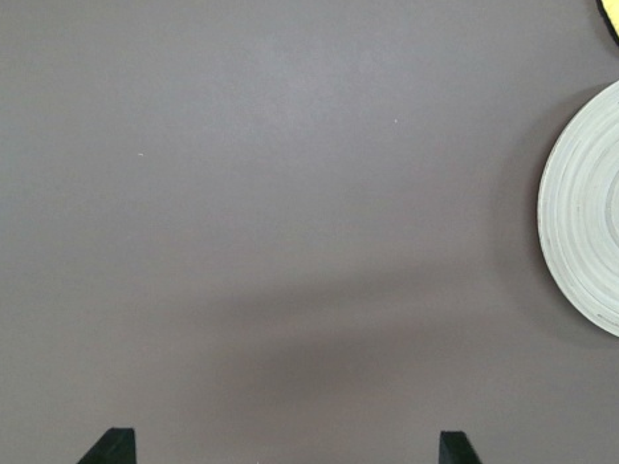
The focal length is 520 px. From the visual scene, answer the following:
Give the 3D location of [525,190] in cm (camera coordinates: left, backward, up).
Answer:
(-23.7, -55.8, 4.6)

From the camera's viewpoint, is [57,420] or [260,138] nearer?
[260,138]

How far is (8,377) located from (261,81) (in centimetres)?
45.0

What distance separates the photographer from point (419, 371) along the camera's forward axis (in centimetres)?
58.4

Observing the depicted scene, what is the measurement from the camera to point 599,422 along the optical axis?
58.6 cm

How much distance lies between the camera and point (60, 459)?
0.612 metres

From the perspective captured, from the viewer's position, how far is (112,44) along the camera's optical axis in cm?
55.2

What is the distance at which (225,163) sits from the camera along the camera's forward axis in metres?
0.561

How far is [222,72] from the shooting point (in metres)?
0.551

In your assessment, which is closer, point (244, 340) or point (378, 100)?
point (378, 100)

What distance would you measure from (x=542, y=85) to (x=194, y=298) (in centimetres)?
44.6

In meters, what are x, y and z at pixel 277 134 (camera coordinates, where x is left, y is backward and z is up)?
(0.034, -0.556, 0.104)

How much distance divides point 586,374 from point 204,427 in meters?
0.450

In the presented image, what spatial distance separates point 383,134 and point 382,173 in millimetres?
41

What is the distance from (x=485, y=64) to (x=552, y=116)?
0.091 meters

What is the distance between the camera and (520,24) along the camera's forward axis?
1.763 feet

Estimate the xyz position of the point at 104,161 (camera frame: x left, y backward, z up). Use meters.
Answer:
(0.224, -0.566, 0.077)

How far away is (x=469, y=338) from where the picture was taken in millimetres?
578

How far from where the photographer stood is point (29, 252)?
0.582 metres

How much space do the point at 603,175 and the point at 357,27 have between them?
1.001 feet

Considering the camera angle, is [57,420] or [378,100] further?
[57,420]
